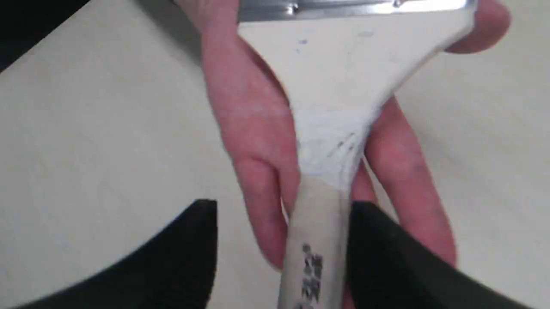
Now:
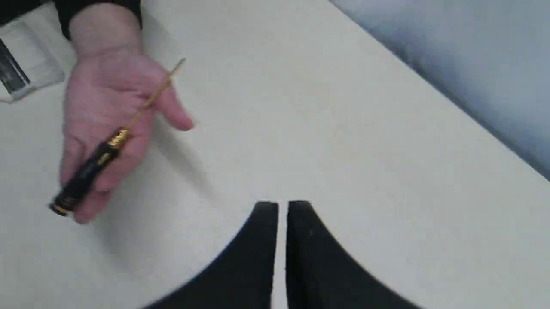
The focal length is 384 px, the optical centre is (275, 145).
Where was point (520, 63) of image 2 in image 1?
out of view
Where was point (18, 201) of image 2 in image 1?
[116, 180]
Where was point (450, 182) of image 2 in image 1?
out of view
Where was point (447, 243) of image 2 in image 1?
out of view
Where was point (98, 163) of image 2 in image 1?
moved
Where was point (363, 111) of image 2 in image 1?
out of view
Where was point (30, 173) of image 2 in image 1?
[128, 143]
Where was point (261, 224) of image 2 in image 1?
on the gripper
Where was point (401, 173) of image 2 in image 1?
out of view
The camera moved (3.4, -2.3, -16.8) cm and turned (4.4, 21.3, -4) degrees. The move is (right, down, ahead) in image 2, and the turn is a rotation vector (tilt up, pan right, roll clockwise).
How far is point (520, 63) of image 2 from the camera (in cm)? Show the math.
Match in image 1: out of view, so can't triangulate
Depth ≈ 47.3 cm
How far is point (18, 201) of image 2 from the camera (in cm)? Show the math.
Match in image 1: (116, 180)
Lens distortion: small
With the camera's turn undone = (116, 180) rotated by (-4.4, -21.3, 4) degrees = (-101, 204)
Disparity in x = -101 − 18 = -119 px
Pixels from centre = -101 − 275 = -376 px
Depth = (focal length × move right − pixels from centre × move ahead) / disparity = (384 × 3.4 − (-376) × (-16.8)) / (-119) = (1305.6 − 6316.8) / (-119) = -5011.2 / (-119) = 42.1 cm
